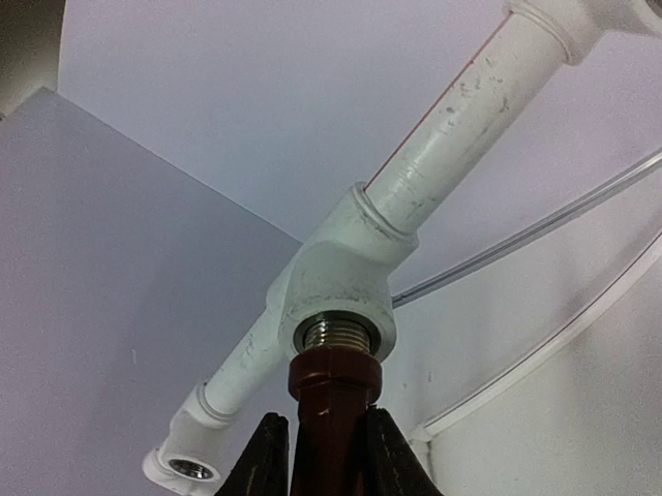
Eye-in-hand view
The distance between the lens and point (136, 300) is fifty-five centimetres.
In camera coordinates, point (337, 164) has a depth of fifty-nine centimetres.
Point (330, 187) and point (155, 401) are forty-eight centimetres apart.
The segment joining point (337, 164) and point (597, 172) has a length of forty-four centimetres.
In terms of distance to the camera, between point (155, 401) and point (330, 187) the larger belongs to point (330, 187).
